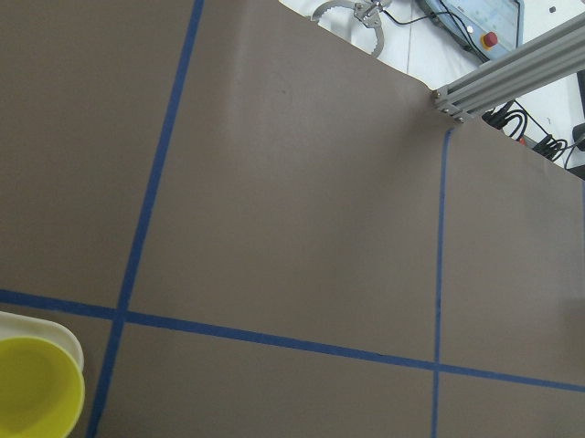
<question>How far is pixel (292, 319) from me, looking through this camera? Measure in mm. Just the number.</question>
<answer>462</answer>
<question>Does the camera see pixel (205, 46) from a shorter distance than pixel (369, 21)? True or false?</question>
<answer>True</answer>
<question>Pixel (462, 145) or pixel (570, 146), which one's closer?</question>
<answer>pixel (462, 145)</answer>
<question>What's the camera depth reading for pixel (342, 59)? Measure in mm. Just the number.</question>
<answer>565</answer>
